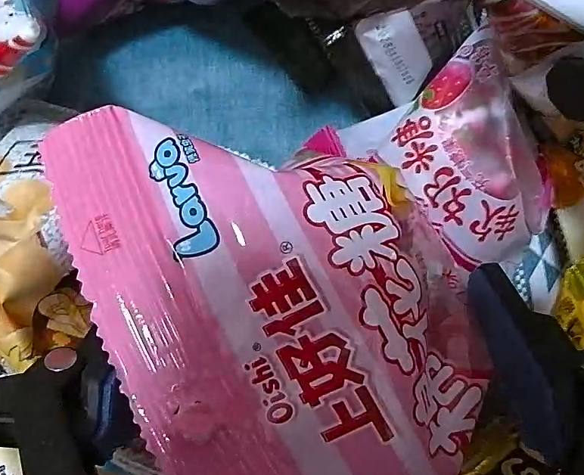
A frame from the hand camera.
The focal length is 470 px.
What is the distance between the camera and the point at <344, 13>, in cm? 13.2 centimeters or so.
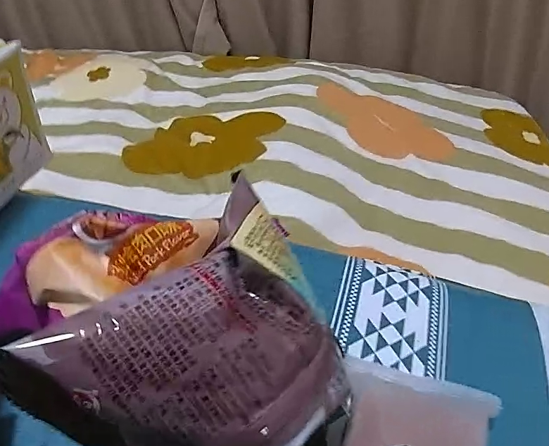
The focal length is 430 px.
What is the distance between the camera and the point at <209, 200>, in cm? 60.3 centimeters or so.
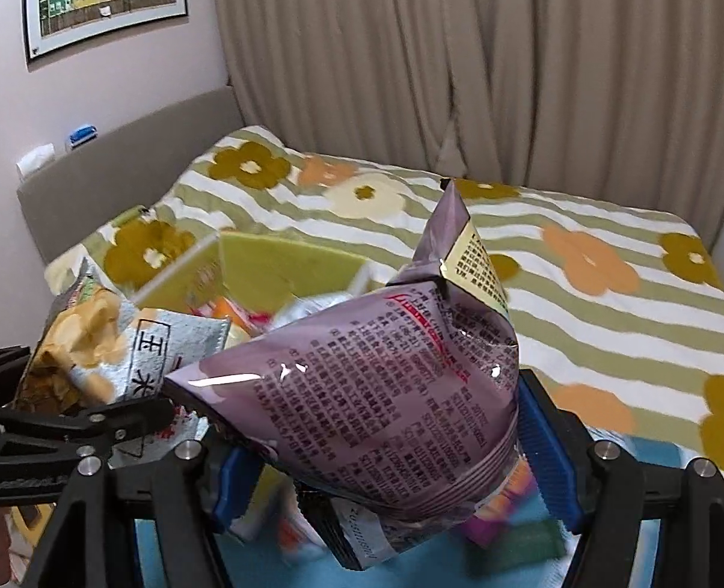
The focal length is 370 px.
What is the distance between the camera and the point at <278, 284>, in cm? 49.5 centimeters or so.
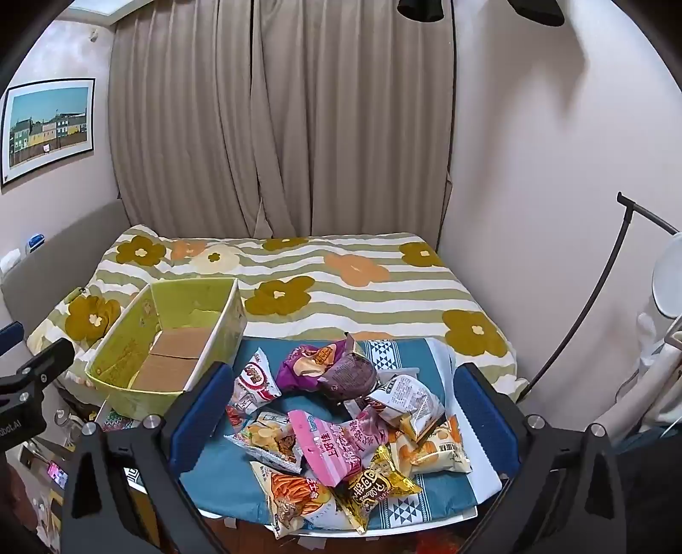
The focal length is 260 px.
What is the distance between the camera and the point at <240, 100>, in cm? 107.0 centimeters or so.
